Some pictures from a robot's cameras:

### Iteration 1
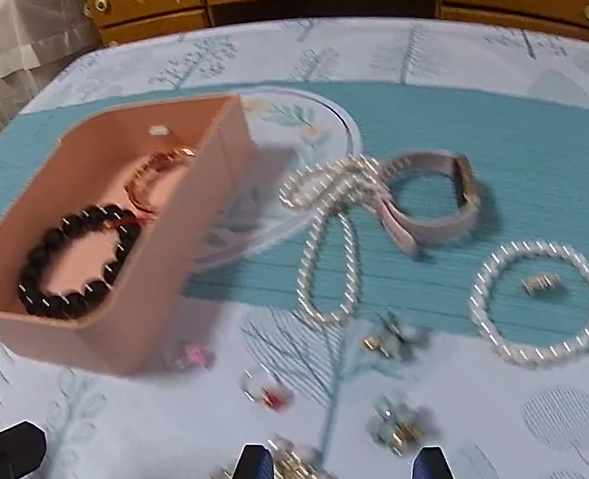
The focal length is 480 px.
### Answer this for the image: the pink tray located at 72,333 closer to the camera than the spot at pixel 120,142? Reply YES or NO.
YES


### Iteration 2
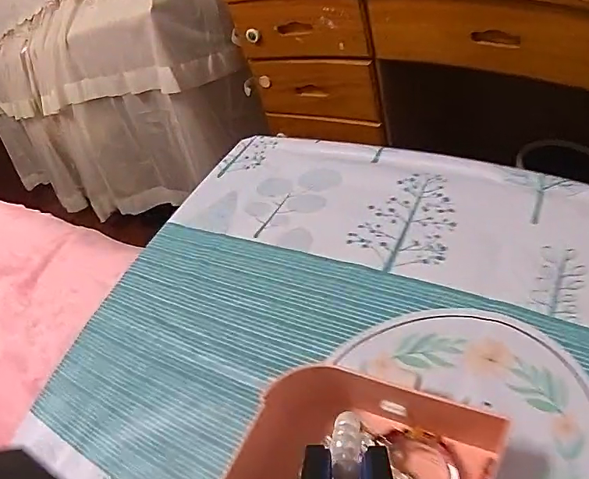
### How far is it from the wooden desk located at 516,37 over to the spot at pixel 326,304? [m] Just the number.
0.735

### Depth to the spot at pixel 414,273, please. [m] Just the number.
0.381

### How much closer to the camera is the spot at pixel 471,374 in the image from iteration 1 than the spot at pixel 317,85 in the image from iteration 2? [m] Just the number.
1.005

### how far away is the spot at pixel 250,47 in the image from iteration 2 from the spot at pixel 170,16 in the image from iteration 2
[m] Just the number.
0.263

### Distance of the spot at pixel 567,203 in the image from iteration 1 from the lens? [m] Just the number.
0.259

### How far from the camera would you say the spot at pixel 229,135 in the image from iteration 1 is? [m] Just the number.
0.307

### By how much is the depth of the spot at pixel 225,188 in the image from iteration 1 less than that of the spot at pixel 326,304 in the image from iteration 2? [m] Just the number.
0.070

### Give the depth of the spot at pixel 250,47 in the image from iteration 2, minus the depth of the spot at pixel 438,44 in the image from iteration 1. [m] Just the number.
0.798

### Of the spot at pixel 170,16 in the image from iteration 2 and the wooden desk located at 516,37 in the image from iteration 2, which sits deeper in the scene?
spot at pixel 170,16 in the image from iteration 2

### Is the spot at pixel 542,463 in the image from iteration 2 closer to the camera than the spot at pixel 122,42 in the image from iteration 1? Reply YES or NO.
YES

